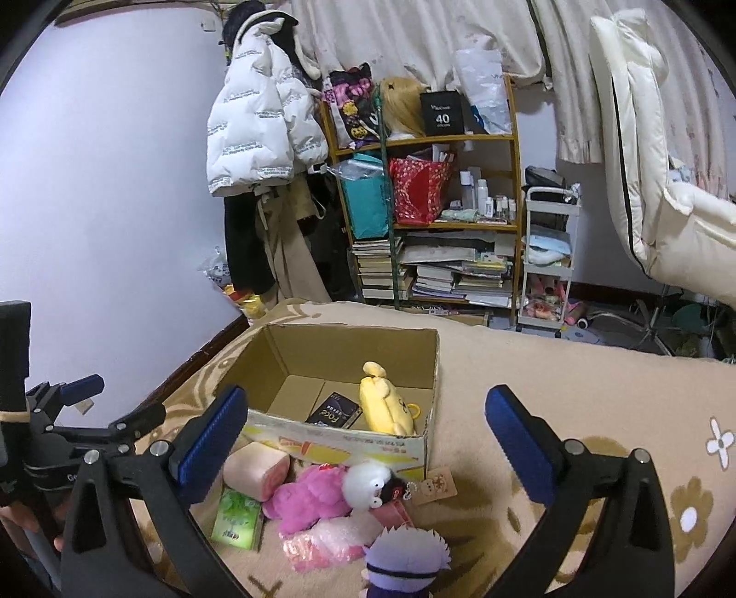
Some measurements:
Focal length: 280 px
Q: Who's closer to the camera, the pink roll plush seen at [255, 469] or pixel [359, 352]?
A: pink roll plush seen at [255, 469]
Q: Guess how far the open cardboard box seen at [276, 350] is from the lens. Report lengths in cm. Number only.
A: 40.9
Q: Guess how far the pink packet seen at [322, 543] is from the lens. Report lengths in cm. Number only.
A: 20.5
